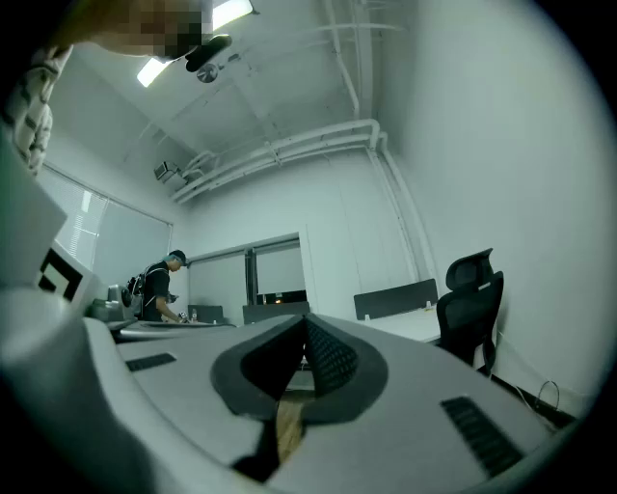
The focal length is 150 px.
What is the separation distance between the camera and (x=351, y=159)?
1.79 meters

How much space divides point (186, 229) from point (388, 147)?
3.70 metres

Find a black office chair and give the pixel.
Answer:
(470, 299)

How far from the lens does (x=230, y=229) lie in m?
2.03

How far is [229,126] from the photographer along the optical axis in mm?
1832

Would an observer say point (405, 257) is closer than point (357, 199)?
Yes

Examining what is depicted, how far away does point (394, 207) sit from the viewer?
4.695 ft

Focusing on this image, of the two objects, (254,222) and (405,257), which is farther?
(254,222)

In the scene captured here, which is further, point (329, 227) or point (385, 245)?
point (329, 227)

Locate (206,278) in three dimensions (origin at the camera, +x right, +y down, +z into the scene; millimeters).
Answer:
(-1619, 546, 2116)

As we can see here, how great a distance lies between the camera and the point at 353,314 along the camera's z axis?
1.34 meters

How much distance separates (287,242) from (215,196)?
66.33 inches

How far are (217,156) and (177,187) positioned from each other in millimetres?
1004

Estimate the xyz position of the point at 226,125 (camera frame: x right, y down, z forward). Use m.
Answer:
(-1.279, -1.930, 1.802)

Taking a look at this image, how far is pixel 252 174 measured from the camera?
2208 mm

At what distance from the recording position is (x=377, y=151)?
5.612 ft

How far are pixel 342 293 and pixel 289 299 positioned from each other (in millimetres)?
682

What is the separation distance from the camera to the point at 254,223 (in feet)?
6.33
